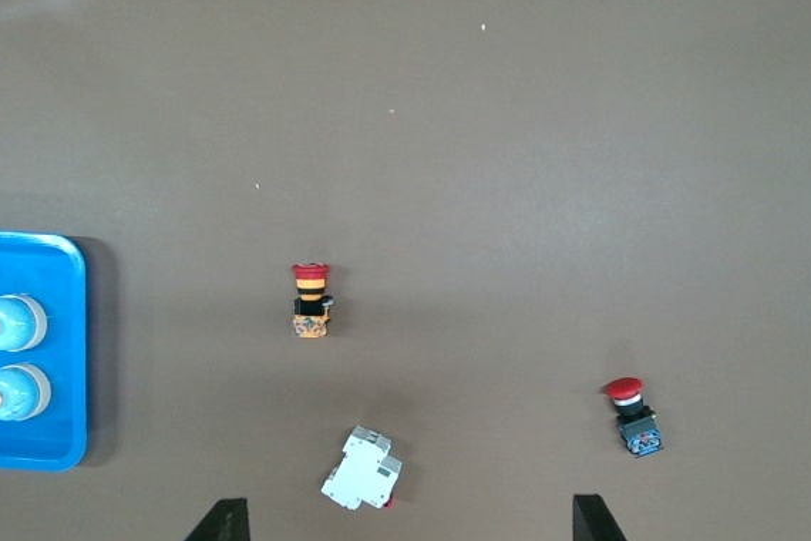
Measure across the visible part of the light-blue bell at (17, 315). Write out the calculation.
Real size ≈ 6.1 cm
Opposite edges: (17, 295), (17, 350)
Size in the image = 350 - 295 = 55 px
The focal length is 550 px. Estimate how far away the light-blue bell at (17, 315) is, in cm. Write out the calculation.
Depth = focal length · real size / size in the image = 550 · 6.1 / 55 = 61.0 cm
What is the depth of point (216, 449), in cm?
63.1
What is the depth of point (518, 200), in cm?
58.7
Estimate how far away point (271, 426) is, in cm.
62.5
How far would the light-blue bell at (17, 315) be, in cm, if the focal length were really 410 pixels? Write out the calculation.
Depth = focal length · real size / size in the image = 410 · 6.1 / 55 = 45.5 cm
